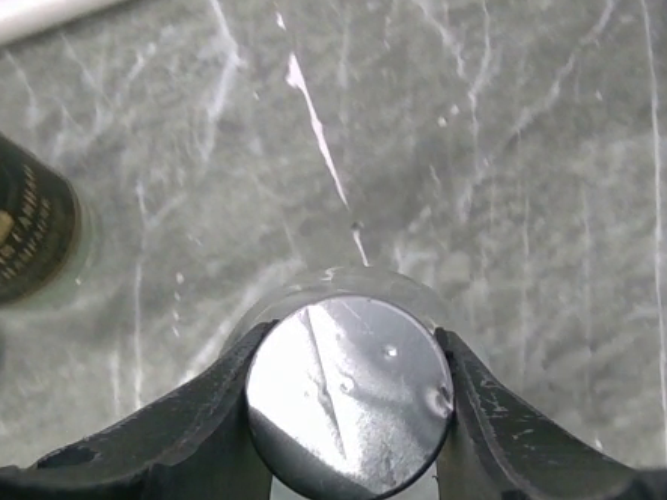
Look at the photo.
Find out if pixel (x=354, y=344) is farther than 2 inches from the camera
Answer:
yes
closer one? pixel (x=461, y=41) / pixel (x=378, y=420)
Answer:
pixel (x=378, y=420)
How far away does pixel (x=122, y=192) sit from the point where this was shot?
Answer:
15.2 inches
